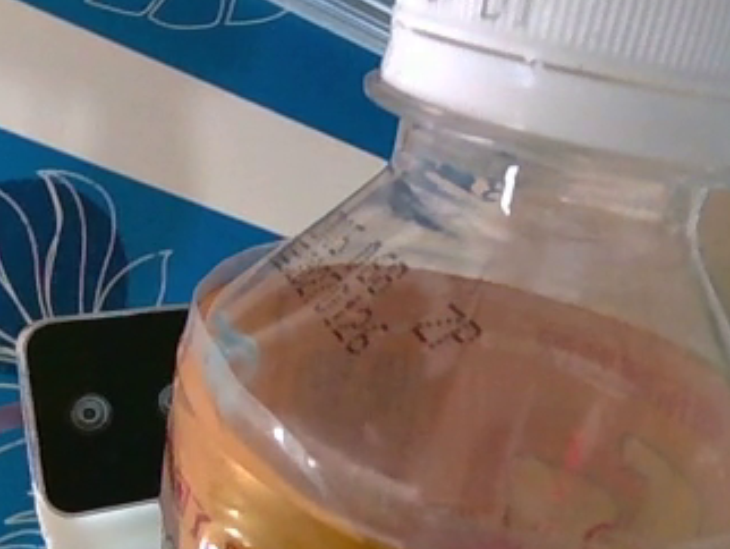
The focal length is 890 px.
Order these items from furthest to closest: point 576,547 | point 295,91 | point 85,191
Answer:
1. point 295,91
2. point 85,191
3. point 576,547

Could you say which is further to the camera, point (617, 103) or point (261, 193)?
point (261, 193)

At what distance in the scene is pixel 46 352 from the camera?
7.54 inches

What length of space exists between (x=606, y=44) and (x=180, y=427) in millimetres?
41

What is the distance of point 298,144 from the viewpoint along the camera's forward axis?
829 millimetres

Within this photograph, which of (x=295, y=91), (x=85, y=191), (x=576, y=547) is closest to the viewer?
(x=576, y=547)

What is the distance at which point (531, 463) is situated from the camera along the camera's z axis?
0.187 feet

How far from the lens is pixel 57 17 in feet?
2.526

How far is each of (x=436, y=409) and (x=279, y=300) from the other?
1.6cm

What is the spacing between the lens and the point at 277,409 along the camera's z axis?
6.1 cm

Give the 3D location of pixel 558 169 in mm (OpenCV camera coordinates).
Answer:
(14, -8, 65)

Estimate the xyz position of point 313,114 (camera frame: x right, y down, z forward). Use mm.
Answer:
(-46, -145, 841)

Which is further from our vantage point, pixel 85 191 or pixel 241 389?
pixel 85 191

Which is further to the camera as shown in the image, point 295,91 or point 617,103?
point 295,91

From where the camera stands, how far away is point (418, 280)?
6.6 cm

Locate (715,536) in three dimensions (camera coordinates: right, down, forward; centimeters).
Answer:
(2.3, 1.7, 5.6)

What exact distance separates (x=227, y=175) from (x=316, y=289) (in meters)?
0.744

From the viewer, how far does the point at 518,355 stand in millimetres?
61

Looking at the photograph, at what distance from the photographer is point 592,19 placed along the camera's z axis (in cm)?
5.9

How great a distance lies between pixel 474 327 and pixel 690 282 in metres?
0.018

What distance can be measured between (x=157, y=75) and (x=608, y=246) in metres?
0.770

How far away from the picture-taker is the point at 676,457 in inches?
2.33
